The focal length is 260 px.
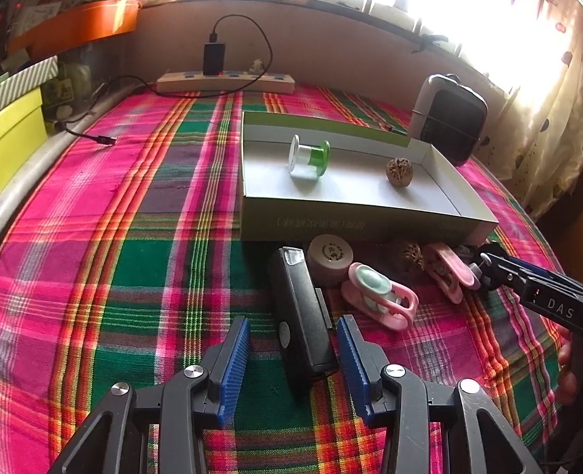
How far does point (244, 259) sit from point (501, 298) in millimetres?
228

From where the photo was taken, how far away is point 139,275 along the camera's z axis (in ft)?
0.436

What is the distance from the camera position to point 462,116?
11.27 inches

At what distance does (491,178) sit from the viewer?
0.400m

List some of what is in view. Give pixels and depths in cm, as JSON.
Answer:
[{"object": "pink clip", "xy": [381, 294], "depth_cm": 12.8}, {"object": "beige round cap", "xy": [330, 256], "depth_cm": 14.4}, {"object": "green-capped spool", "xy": [308, 157], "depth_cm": 21.0}, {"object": "walnut", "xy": [398, 173], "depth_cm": 23.6}]

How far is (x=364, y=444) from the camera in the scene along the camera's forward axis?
3.54 inches

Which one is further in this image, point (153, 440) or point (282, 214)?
point (282, 214)

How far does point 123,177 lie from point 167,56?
1.395ft

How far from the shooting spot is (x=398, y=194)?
0.790ft

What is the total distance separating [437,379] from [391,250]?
0.090 metres

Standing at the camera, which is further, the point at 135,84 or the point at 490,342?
the point at 135,84

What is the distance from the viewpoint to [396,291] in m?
0.136

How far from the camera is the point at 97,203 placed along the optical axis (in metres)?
0.165

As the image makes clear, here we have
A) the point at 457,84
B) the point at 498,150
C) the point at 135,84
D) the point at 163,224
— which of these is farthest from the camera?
the point at 498,150

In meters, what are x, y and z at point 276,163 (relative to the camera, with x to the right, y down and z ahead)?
(-0.014, -0.069, 0.232)

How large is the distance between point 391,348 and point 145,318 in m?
0.139

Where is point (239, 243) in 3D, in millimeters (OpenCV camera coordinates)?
(-34, 4, 163)

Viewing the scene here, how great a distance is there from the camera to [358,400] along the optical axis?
0.070 metres
